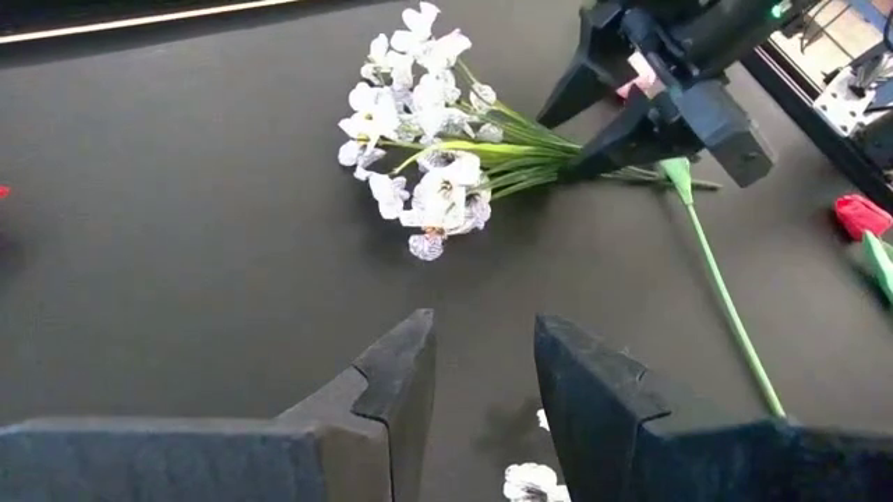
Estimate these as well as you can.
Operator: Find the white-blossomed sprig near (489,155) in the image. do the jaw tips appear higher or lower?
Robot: lower
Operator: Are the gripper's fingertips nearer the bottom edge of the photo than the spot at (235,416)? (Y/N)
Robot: N
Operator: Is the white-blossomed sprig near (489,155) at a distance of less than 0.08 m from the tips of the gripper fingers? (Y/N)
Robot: N
